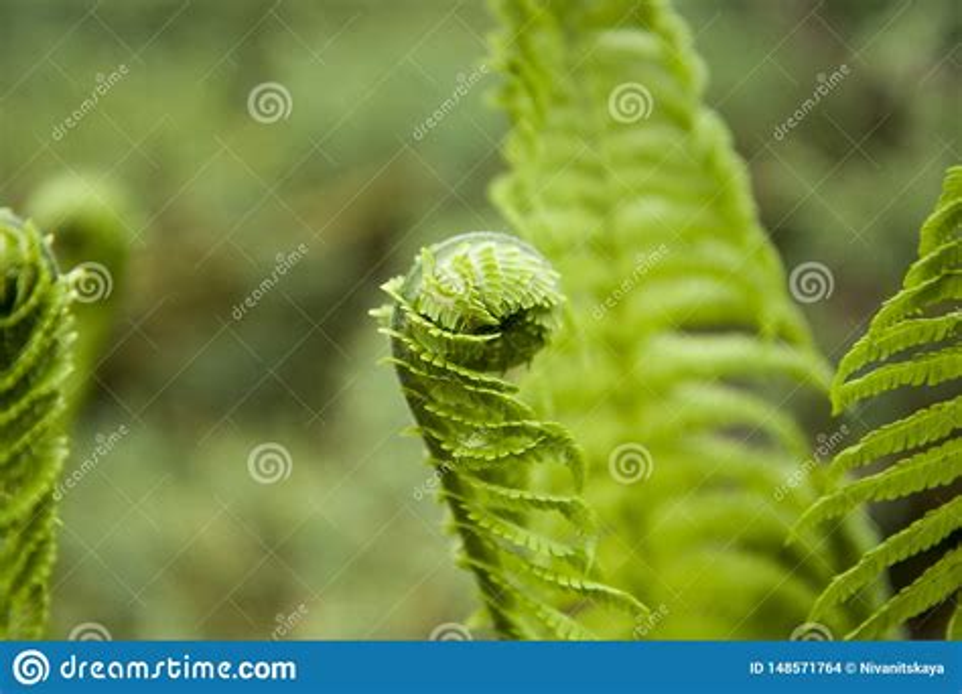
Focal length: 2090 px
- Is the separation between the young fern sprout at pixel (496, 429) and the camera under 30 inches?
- yes
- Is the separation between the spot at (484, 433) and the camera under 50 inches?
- yes
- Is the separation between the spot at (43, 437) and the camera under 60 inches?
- yes
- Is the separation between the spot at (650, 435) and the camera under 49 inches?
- yes
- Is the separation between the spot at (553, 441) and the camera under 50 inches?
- yes
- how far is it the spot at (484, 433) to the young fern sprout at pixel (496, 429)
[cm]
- 0.4 centimetres
